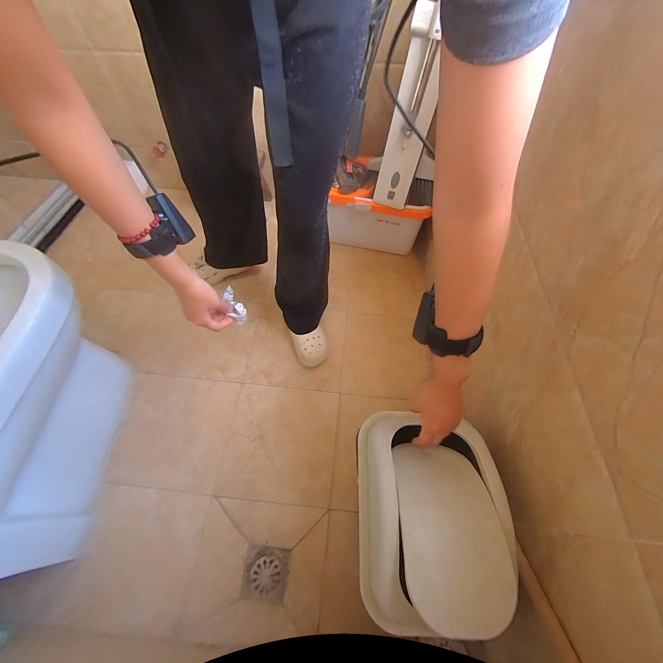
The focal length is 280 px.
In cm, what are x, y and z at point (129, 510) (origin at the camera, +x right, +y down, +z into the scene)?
(-49.5, 44.0, 69.9)

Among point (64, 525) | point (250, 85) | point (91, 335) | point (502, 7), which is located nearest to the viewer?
point (502, 7)

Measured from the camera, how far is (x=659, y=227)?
0.28 metres

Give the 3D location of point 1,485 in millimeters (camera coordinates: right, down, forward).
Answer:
(-579, 271, 499)

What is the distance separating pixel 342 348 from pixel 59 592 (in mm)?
858

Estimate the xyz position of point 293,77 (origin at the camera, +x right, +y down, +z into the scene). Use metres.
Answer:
(-0.052, -0.351, 0.392)

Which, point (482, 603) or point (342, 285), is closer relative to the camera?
point (482, 603)

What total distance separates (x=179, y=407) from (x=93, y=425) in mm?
196

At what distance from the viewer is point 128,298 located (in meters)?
1.03

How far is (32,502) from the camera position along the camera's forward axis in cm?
56.4

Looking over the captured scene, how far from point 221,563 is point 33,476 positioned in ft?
1.41

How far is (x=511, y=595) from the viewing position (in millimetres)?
324

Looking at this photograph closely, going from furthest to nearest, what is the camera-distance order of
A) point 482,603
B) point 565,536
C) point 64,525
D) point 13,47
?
1. point 64,525
2. point 565,536
3. point 482,603
4. point 13,47

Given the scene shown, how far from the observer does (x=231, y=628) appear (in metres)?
0.60

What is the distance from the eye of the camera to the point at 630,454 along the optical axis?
286 mm

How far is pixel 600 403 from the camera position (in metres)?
0.32

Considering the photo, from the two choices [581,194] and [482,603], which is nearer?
[482,603]

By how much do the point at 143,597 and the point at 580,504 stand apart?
0.83 m

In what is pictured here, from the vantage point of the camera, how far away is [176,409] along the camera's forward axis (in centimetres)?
84.4

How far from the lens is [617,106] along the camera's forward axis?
1.100 ft

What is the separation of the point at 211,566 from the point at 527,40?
0.94 metres

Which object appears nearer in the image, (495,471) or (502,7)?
(502,7)

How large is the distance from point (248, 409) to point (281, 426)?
11.5 cm
